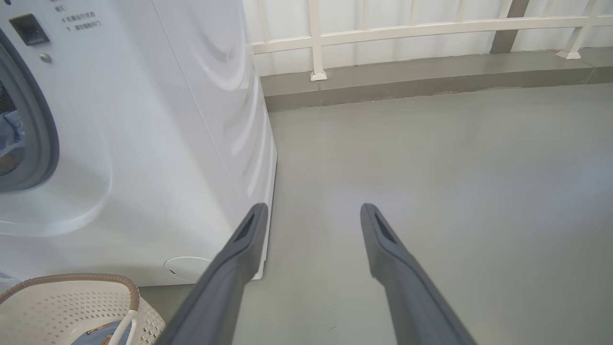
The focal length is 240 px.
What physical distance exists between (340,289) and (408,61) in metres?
1.088

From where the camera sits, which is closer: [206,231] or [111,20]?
[111,20]

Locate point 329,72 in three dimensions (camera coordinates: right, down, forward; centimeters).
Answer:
(10.0, -46.7, 108.6)

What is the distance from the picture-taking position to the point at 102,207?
29.2cm

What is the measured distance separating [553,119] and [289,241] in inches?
37.56

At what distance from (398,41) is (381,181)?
2.578 ft

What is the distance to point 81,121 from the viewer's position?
0.232m

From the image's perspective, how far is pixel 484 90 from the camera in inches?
36.67

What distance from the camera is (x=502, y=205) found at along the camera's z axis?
517mm

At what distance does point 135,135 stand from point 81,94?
62 millimetres

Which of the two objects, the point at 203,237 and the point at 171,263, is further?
the point at 171,263

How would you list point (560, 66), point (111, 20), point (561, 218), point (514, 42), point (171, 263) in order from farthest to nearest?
point (514, 42) → point (560, 66) → point (561, 218) → point (171, 263) → point (111, 20)

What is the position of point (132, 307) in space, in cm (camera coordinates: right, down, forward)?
(-24.8, 19.1, 31.4)

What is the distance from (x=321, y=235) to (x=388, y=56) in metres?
0.964

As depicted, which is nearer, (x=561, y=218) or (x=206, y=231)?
(x=206, y=231)

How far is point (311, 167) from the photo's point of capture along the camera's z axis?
703 mm

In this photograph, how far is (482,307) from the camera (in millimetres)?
370

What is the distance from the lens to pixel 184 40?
24.3cm

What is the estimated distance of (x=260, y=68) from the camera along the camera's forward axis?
1.083 metres

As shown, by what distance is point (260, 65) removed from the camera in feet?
3.524

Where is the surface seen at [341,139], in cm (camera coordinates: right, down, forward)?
(11.5, -11.0, 79.1)

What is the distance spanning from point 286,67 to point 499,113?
2.859 feet

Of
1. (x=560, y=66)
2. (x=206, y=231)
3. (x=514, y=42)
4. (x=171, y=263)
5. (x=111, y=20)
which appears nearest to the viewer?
(x=111, y=20)
